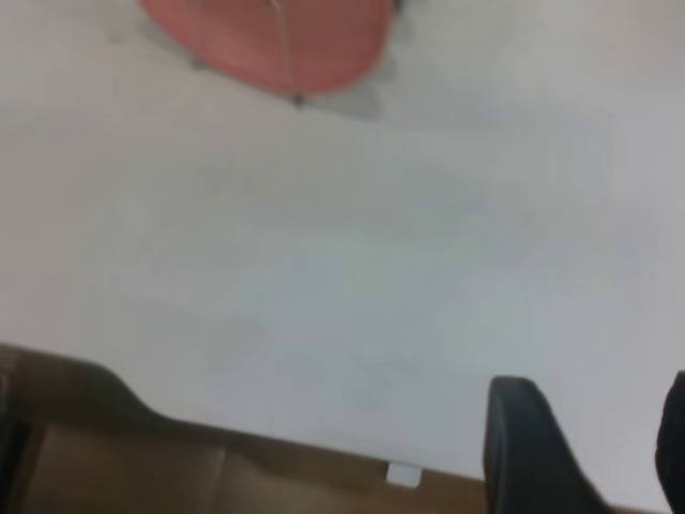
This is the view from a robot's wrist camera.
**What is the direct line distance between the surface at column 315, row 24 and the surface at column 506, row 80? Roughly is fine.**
0.16 metres.

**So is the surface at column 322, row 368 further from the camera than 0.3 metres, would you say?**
Yes.

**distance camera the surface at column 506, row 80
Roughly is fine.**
0.52 metres.

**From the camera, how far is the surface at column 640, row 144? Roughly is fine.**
0.50 metres.

